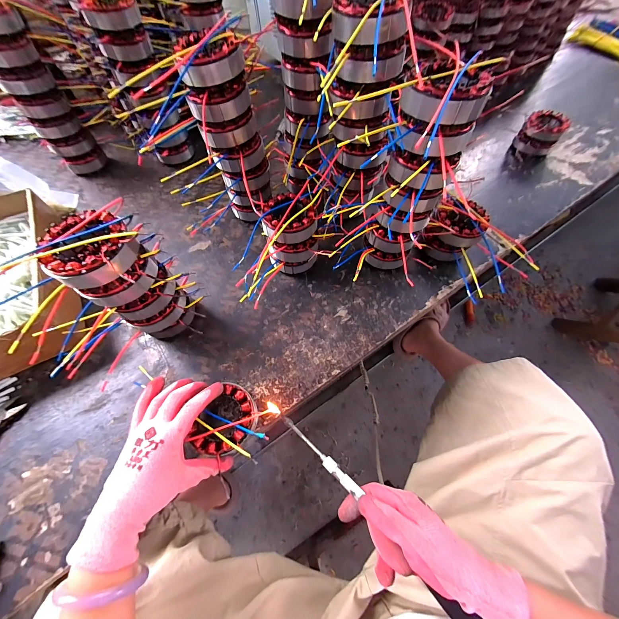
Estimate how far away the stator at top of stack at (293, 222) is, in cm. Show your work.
Edge pixels: (261, 219), (317, 218)
Physical size ≈ 9.0 cm
Apparent size = √((317 - 261)² + (219 - 218)²) = 56 px
Focal length ≈ 260 px
Distance = focal length × physical size / apparent size = 260 × 9.0 / 56 = 41.8 cm
